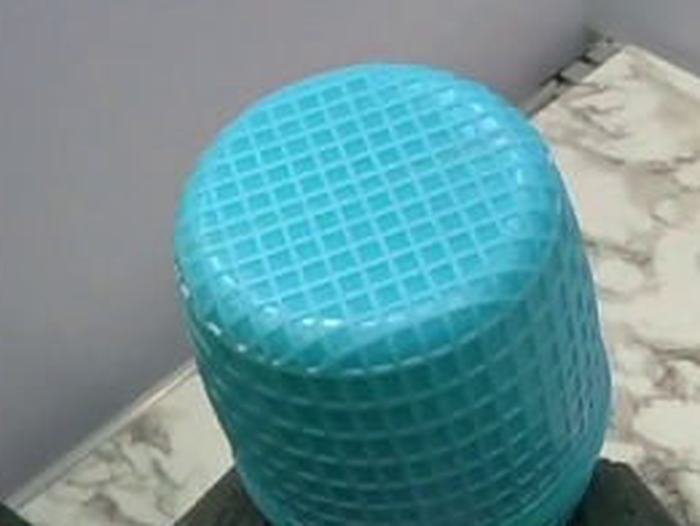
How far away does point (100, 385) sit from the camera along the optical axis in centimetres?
72.7

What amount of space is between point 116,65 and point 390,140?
1.803 feet

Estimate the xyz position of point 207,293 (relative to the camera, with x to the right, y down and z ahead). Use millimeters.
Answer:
(-13, 3, 98)

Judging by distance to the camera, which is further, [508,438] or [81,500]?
[81,500]

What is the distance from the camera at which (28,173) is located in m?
0.62

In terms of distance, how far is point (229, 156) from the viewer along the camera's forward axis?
4.24 inches

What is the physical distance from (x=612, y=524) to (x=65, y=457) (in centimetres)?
64.6

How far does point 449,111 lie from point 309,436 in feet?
0.11

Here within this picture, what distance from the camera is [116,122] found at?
64.5 centimetres

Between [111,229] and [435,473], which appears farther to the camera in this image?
[111,229]

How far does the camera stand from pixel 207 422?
683mm

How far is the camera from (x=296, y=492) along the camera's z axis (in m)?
0.11

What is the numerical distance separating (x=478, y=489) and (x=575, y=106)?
2.393ft

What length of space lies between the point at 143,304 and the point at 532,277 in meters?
0.64

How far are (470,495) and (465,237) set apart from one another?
2.8cm

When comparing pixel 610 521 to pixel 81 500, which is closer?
pixel 610 521

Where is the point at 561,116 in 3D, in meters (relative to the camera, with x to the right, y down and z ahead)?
(0.161, -0.110, 0.798)

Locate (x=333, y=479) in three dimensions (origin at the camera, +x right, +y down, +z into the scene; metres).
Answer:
(-0.002, 0.021, 0.104)

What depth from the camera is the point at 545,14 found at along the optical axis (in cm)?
84.0

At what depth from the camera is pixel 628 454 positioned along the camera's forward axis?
59.4cm

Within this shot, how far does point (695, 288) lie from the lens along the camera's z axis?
2.171 ft
